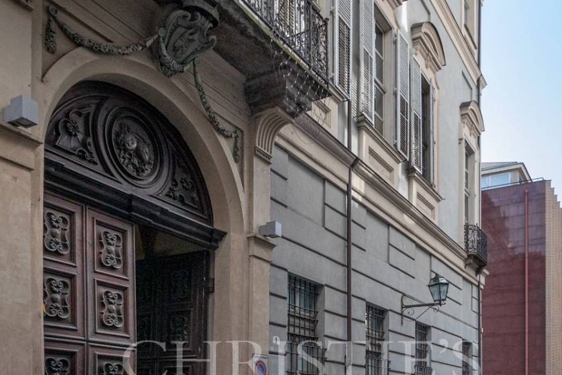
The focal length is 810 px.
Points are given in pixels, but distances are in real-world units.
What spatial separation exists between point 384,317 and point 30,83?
9611 mm

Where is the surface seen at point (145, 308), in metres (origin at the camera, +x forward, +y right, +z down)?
(10.03, -1.68, 1.50)

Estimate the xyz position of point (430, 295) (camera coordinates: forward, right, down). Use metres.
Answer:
(16.94, 3.19, 2.31)

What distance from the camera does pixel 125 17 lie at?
8.04 m

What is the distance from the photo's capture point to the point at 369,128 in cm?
1392

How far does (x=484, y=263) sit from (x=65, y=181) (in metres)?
16.5

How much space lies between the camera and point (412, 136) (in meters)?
16.6

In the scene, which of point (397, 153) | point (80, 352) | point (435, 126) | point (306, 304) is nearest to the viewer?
point (80, 352)

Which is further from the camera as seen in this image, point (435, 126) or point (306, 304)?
point (435, 126)

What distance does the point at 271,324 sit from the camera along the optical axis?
10.4 m

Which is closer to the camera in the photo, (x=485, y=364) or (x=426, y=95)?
(x=426, y=95)

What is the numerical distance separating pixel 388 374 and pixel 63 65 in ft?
31.1

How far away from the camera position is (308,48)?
10.5 meters

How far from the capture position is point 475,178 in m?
22.7

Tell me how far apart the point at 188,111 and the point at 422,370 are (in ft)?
32.6

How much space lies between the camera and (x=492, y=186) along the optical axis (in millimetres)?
52923

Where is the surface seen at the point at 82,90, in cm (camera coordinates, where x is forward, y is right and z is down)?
(785, -190, -93)

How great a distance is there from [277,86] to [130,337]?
3573 millimetres

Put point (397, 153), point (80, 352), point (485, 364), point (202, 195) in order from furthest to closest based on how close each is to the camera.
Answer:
point (485, 364), point (397, 153), point (202, 195), point (80, 352)

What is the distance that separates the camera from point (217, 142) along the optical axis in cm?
958

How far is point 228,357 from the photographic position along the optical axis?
376 inches

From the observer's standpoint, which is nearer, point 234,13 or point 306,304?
point 234,13

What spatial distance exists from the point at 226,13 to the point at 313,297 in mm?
5026
